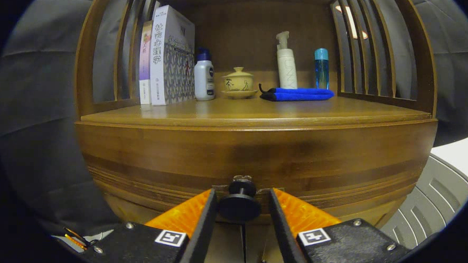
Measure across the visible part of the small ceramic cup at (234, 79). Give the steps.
Actual size ≈ 6.5 cm
Edge pixels: (223, 79), (252, 79)
Apparent size = 252 - 223 = 29 px
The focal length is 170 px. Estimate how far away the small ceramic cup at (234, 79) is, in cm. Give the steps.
Depth = focal length * actual size / apparent size = 170 * 6.5 / 29 = 38.1 cm
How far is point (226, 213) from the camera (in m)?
0.122
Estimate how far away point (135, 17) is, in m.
0.283
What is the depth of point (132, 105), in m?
0.328
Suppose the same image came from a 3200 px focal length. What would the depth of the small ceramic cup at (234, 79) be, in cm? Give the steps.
Depth = focal length * actual size / apparent size = 3200 * 6.5 / 29 = 717.2 cm
